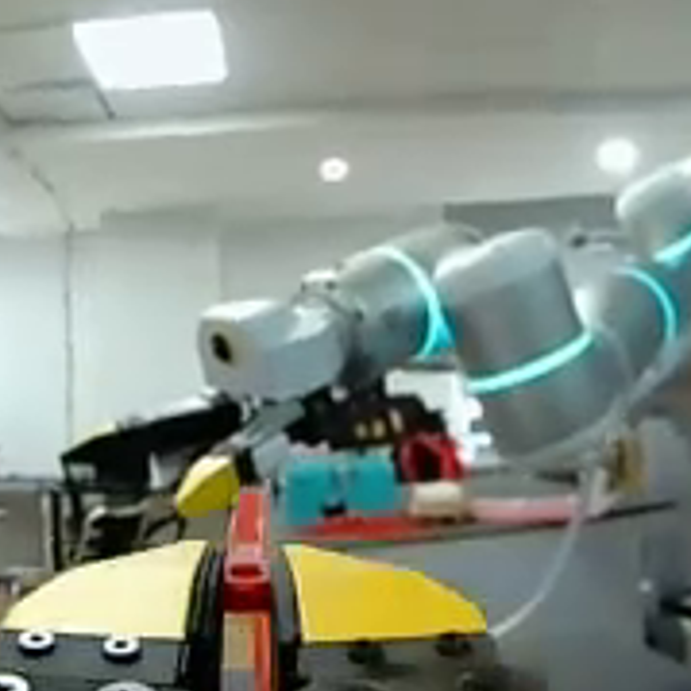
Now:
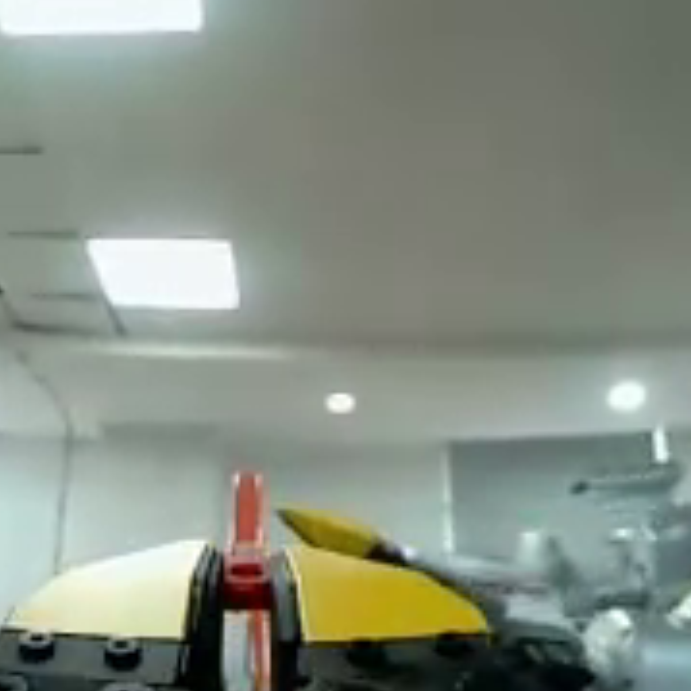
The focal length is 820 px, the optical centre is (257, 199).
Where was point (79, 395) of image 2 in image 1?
[75, 186]
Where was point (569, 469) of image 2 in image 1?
[566, 224]
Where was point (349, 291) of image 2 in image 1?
[337, 55]
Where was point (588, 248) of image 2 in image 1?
[574, 4]
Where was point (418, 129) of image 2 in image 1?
out of view
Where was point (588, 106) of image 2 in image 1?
out of view
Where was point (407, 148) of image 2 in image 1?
out of view
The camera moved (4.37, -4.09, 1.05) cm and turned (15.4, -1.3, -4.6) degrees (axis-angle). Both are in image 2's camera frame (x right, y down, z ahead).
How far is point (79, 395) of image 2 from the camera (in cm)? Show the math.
In image 1: (75, 186)
Lens distortion: too large to triangulate
Depth by eye: about 477.7 cm
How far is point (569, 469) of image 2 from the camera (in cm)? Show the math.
In image 1: (566, 224)
Lens distortion: too large to triangulate
Depth by eye: about 491.2 cm
